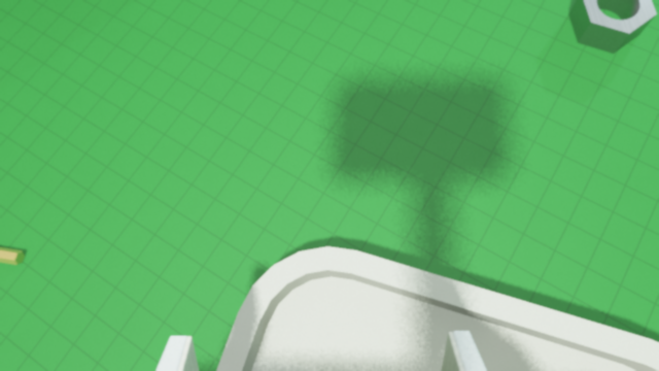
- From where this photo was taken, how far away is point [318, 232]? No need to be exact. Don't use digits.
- nineteen centimetres
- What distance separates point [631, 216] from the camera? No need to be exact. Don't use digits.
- eighteen centimetres
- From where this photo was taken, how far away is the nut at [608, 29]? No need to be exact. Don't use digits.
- nineteen centimetres
